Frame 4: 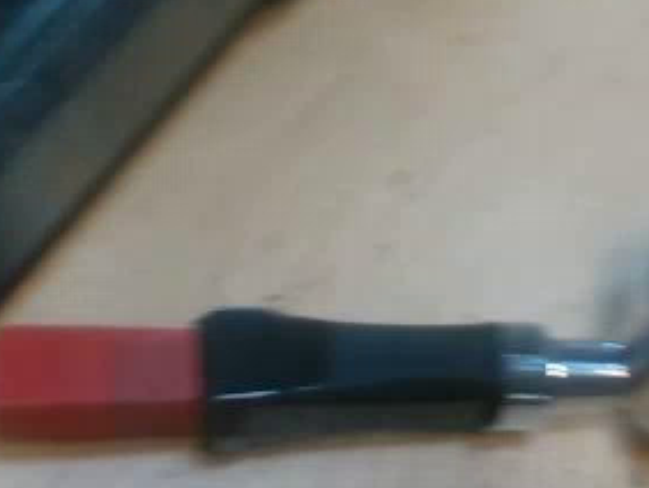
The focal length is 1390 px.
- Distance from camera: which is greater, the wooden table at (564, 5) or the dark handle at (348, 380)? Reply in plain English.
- The wooden table is farther.
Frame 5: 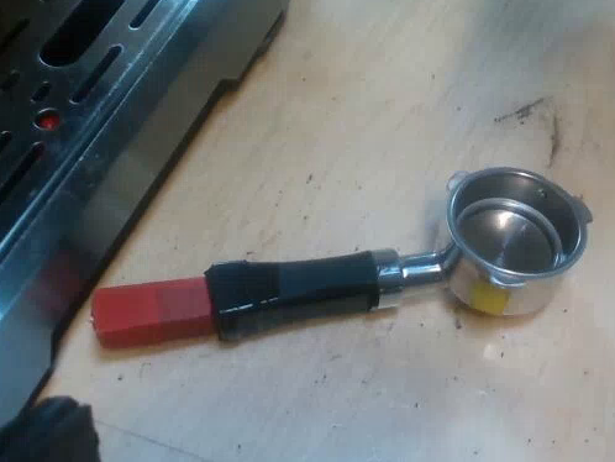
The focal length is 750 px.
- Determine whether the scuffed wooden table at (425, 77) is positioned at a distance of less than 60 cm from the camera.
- yes
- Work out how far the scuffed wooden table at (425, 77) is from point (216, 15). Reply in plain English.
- Approximately 11.8 cm.
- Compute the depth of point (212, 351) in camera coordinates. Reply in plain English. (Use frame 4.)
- I'd say 30.9 cm.
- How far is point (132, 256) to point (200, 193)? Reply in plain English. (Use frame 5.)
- It's about 4.6 cm.
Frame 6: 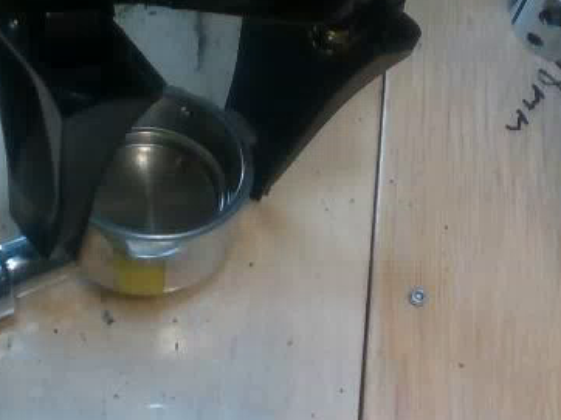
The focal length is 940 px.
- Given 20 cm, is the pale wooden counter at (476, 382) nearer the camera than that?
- no
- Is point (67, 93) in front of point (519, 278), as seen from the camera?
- yes
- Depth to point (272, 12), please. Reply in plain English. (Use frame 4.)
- Somewhere near 40.7 cm.
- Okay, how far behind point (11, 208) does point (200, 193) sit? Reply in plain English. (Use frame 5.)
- Estimated 7.2 cm.
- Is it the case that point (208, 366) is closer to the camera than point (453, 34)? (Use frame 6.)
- yes
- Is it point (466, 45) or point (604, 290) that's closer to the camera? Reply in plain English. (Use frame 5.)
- That would be point (604, 290).
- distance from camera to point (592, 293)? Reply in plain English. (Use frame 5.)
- The depth is 33.4 cm.
